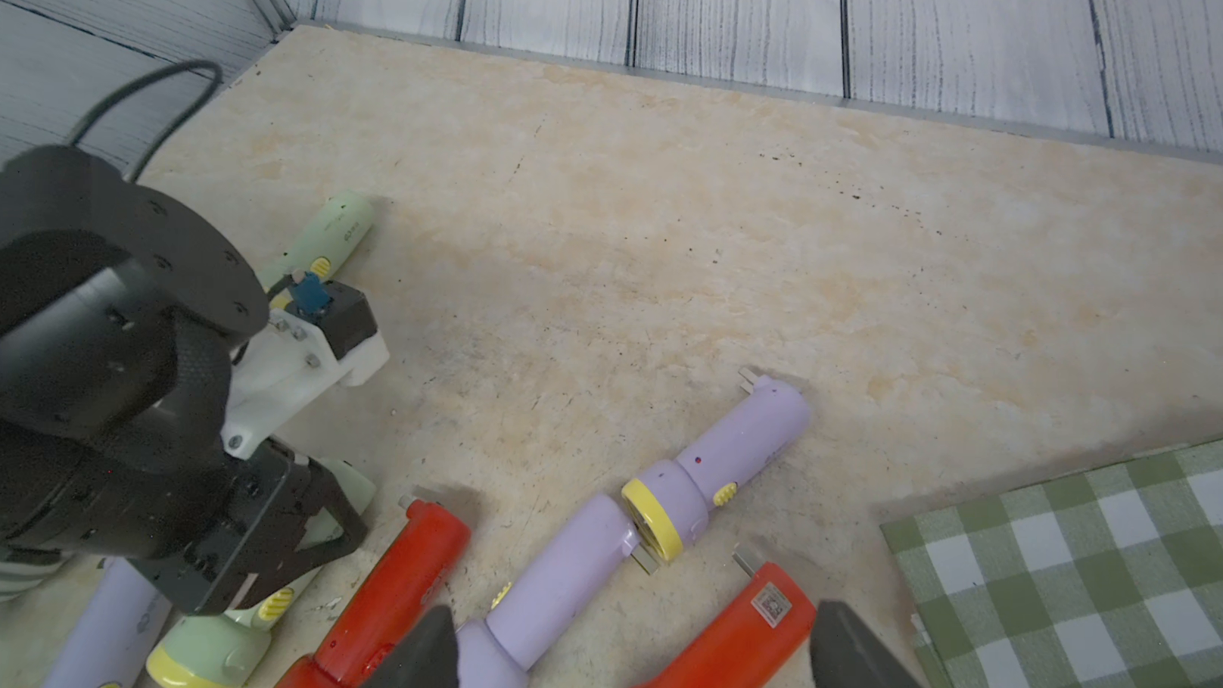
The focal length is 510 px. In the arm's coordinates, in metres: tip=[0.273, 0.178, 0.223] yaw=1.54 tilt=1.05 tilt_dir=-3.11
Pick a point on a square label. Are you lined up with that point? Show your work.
Square label: at (773, 604)
Spot straight below the gripper: (679, 660)
Offset right in the image: about 0.047 m
Offset up in the image: about 0.022 m
Image right, in the arm's axes = (cos(yaw), sin(yaw)) = (cos(1.54), sin(1.54)) = (0.031, 1.000)
Image up, in the arm's axes = (-sin(yaw), cos(yaw)) = (-1.000, 0.031)
Move = offset right * image right + offset up * image up = 0.047 * (0.031, 1.000) + 0.022 * (-1.000, 0.031) = (-0.021, 0.048) m
Goal = tip + move = (0.273, 0.178) + (-0.021, 0.048) = (0.252, 0.226) m
Distance to move = sqrt((-0.021)^2 + 0.048^2) = 0.052 m
Lined up (within 0.02 m)? 0.052 >= 0.02, so no
